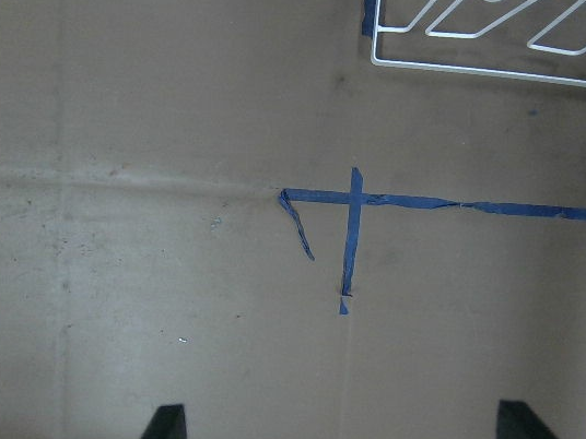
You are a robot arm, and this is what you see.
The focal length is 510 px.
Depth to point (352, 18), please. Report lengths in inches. Roughly 16.7 inches from the viewpoint.
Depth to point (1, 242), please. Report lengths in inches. Roughly 17.3 inches from the viewpoint.
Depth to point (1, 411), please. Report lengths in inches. Roughly 17.8 inches from the viewpoint.
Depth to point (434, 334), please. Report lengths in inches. Roughly 17.5 inches from the viewpoint.
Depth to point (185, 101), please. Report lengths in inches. Roughly 16.9 inches from the viewpoint.
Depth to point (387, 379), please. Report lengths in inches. Roughly 17.7 inches from the viewpoint.
